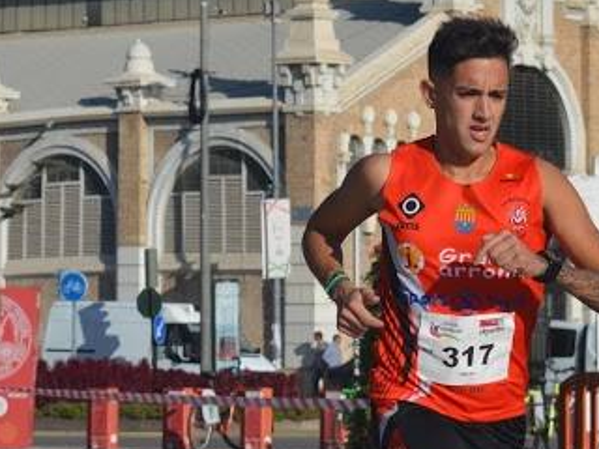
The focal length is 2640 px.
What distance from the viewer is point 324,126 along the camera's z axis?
6073cm

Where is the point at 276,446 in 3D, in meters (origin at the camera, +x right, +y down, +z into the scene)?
(-0.33, 3.09, 36.68)

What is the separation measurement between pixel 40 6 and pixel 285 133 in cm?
1489

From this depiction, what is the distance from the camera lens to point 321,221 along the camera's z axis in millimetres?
7184

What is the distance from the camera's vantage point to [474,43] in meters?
6.90

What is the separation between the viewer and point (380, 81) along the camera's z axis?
6286 cm

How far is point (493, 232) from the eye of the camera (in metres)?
6.84

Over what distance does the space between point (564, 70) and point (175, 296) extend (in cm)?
1283

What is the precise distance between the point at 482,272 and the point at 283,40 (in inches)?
2407

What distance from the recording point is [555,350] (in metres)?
49.2

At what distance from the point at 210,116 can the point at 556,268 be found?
55.7 meters

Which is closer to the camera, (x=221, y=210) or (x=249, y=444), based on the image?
(x=249, y=444)

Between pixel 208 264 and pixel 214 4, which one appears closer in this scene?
pixel 208 264

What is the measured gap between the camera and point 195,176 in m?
62.8

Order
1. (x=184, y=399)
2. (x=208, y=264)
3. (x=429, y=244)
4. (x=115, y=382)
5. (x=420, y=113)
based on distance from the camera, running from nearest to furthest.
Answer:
(x=429, y=244)
(x=184, y=399)
(x=115, y=382)
(x=208, y=264)
(x=420, y=113)

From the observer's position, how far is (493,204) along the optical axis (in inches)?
272

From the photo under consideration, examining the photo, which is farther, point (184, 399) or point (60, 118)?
point (60, 118)

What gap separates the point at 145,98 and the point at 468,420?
5652 cm

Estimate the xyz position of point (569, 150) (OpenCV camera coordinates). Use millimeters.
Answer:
(7064, -1931, 68954)

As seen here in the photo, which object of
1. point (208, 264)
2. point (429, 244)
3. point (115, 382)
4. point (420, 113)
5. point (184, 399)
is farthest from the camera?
point (420, 113)

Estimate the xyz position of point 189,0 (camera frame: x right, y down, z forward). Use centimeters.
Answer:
(-293, -599, 7086)

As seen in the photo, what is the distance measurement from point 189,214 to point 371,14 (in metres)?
9.20

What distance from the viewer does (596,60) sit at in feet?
229
